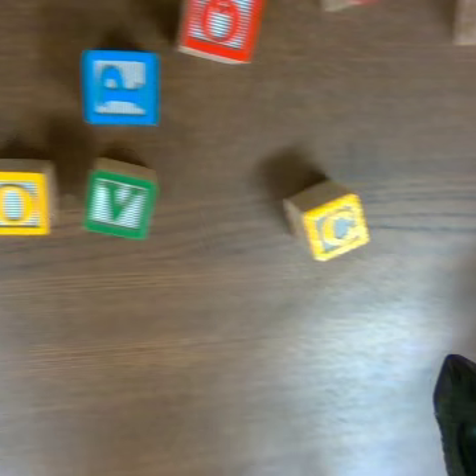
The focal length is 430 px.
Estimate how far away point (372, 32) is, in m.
0.220
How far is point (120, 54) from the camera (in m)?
0.180
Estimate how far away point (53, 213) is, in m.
0.219
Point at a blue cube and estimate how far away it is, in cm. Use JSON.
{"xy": [120, 73], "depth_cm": 18.2}
